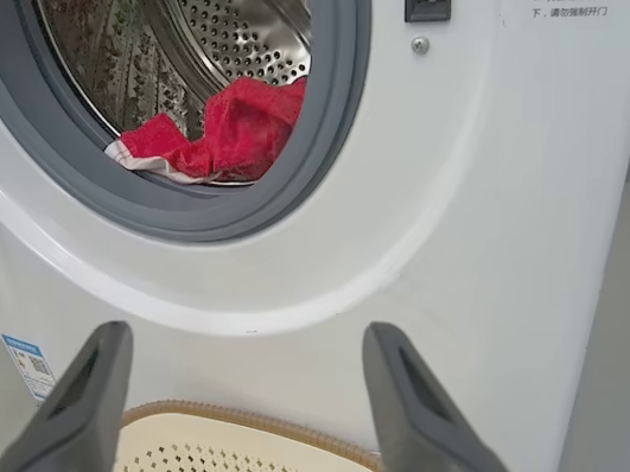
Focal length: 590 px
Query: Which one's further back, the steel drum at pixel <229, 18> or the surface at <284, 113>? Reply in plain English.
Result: The steel drum at pixel <229, 18> is more distant.
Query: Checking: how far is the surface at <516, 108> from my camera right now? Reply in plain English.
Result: Depth: 0.29 meters.
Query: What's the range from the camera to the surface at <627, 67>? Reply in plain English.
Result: Maybe 0.27 meters.
